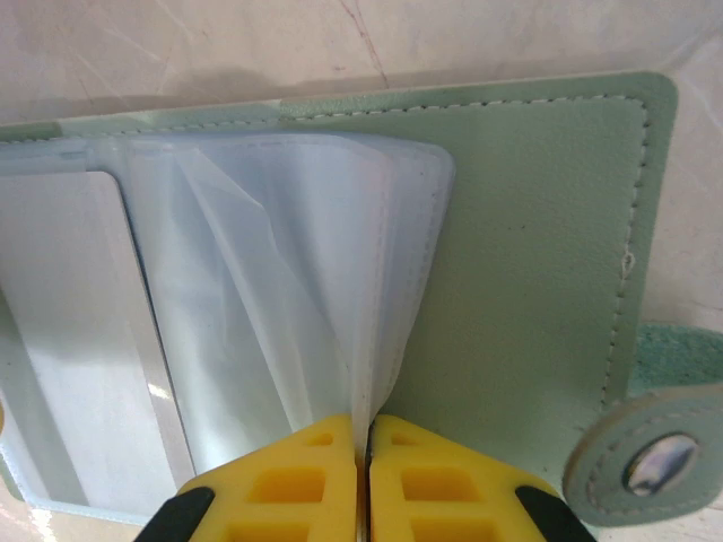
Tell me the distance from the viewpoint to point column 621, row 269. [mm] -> The distance between the lens and point column 621, row 269 is 73 mm.
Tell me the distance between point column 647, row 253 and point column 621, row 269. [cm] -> A straight line from point column 647, row 253 to point column 621, row 269 would be 0.5 cm long.
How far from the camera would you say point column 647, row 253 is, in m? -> The distance between the lens and point column 647, row 253 is 0.072 m.
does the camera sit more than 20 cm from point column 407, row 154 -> no
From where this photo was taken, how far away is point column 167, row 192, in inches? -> Point column 167, row 192 lies at roughly 3.1 in from the camera.
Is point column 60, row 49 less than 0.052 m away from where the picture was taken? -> no
